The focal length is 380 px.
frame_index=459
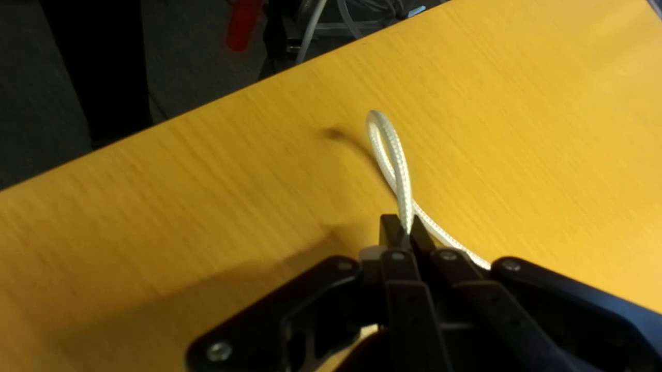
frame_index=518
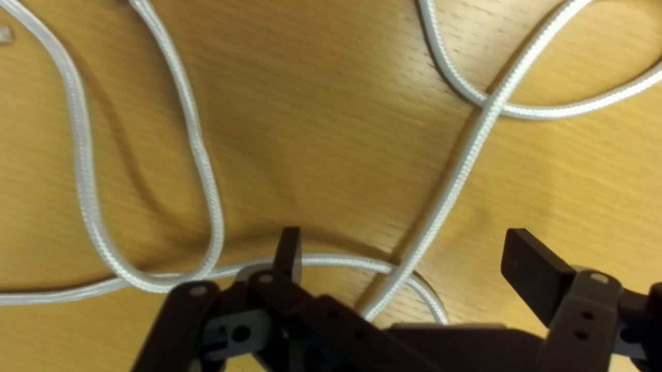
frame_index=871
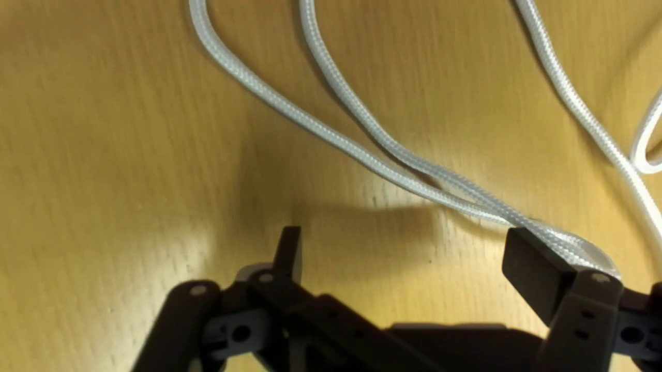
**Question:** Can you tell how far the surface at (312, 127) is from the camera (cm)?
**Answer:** around 16.7 cm

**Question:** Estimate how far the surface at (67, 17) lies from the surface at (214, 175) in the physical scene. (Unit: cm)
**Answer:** around 8.1 cm

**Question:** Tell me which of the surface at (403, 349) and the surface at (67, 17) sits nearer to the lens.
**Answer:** the surface at (403, 349)

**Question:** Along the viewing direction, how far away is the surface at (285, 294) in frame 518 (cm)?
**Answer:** around 10.7 cm

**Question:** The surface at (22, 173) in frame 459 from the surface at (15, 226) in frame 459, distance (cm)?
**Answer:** around 106.6 cm

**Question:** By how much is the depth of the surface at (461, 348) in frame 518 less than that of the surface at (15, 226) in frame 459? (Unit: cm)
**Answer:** 5.2 cm

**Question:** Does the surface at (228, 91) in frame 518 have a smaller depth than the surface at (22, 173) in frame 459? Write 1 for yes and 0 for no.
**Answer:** 1

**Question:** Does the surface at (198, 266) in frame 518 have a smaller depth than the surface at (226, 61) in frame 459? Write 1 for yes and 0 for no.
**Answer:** 1

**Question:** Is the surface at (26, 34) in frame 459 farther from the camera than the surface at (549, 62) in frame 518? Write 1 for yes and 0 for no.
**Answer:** 1

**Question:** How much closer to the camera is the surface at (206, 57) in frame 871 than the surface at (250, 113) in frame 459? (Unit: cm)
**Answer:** 3.3 cm

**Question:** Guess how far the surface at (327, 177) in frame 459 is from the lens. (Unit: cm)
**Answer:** around 19.5 cm

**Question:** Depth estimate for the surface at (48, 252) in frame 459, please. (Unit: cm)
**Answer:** around 14.2 cm

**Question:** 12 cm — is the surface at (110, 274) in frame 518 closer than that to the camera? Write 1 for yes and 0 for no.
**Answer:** 0

